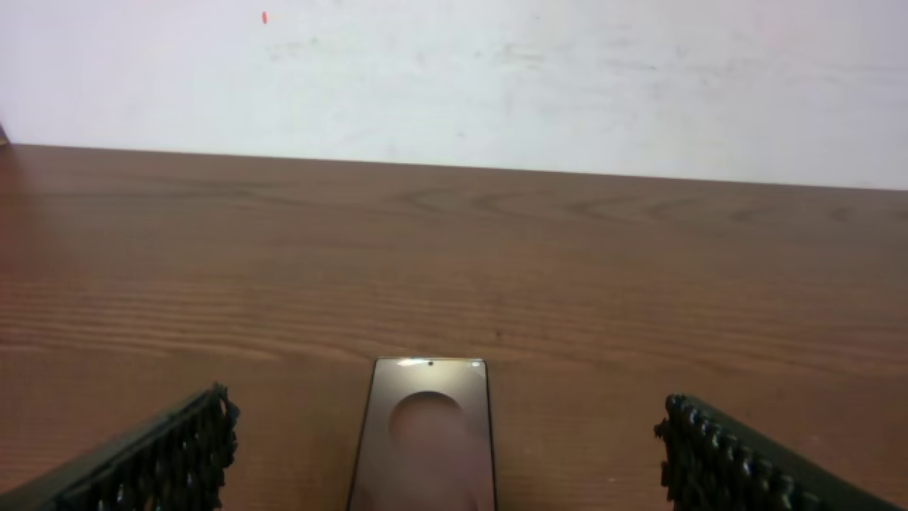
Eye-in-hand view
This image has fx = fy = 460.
[INFO] the phone at column 424, row 440 alignment move from the tool axis: 19mm to the left, 146mm down.
[INFO] forward end effector travel left to the phone at column 424, row 440: 126mm.
